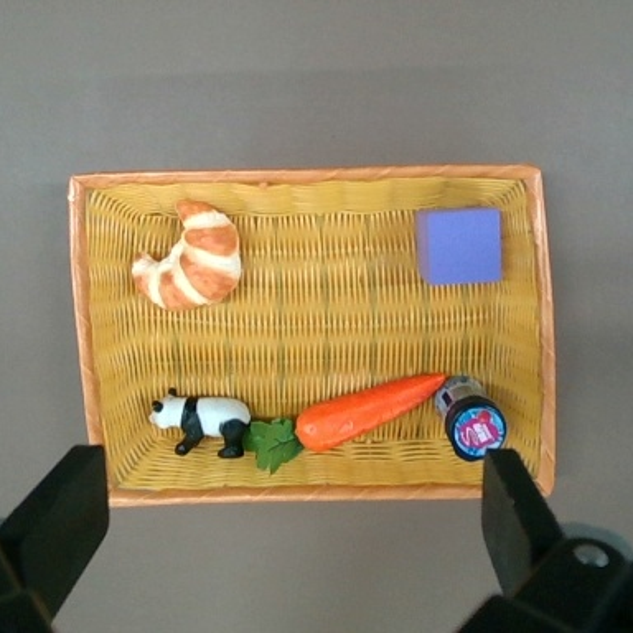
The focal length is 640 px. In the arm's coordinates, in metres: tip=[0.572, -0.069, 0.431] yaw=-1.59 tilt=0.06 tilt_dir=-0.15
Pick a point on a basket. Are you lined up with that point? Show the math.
Basket: pixel (332, 312)
Going straight down, the gripper lands at: (321, 300)
Error right in the picture: about 0.010 m
Error up in the picture: about -0.011 m
Picture right, in the arm's axes = (cos(yaw), sin(yaw)) = (cos(-1.59), sin(-1.59)) = (-0.019, -1.000)
Picture up, in the arm's axes = (-sin(yaw), cos(yaw)) = (1.000, -0.019)
Move = error right * picture right + error up * picture up = 0.010 * (-0.019, -1.000) + (-0.011) * (1.000, -0.019) = (-0.011, -0.010) m
Target = tip + move = (0.572, -0.069) + (-0.011, -0.010) = (0.561, -0.079) m
Length of the move = sqrt((-0.011)^2 + (-0.010)^2) = 0.015 m
Lined up (within 0.02 m)? 0.015 < 0.02, so yes
